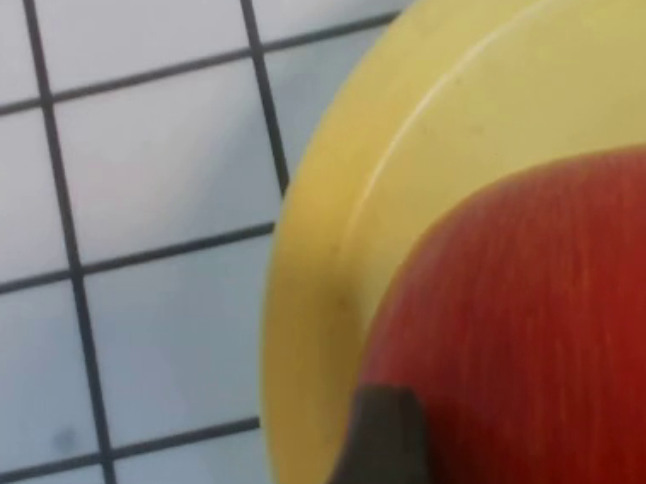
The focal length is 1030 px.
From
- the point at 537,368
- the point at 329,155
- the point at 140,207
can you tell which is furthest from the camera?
the point at 140,207

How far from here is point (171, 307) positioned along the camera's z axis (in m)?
0.223

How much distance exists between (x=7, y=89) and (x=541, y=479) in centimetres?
18.4

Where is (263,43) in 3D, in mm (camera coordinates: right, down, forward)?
(-13, -45, 232)

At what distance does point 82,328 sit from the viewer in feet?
0.739

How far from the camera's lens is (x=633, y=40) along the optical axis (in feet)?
0.707

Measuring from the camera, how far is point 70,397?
223mm

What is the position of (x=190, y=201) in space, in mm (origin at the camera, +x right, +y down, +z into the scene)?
(-29, -9, 228)

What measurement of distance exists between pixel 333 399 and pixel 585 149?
73 mm

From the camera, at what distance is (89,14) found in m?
0.240

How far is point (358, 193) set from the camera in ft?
0.704

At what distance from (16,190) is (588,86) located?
0.128m

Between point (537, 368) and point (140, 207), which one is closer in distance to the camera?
point (537, 368)

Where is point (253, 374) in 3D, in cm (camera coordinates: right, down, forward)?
(-1.5, 2.8, 21.8)

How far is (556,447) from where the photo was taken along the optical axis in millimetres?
89

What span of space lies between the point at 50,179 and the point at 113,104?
22 mm

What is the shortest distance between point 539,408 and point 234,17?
163 mm

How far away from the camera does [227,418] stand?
0.217 m

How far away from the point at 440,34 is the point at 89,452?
0.115 meters

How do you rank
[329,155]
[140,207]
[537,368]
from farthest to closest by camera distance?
1. [140,207]
2. [329,155]
3. [537,368]

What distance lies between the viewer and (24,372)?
0.225 m

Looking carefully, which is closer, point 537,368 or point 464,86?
point 537,368

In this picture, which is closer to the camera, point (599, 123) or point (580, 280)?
point (580, 280)
